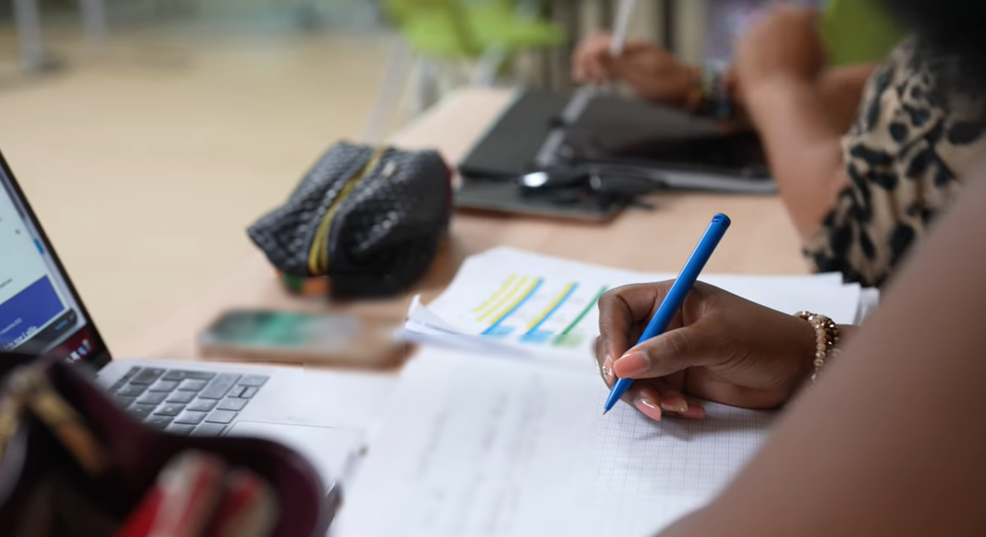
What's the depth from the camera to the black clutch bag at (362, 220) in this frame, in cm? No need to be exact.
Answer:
117 cm.
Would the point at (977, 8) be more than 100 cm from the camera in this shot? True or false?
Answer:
False.
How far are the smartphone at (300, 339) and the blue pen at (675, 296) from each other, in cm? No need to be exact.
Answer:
24 cm.
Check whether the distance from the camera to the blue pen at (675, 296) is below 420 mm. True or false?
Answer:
False.
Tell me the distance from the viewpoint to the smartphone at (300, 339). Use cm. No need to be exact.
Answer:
88 cm.
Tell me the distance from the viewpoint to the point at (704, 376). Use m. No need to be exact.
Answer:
0.85 m.
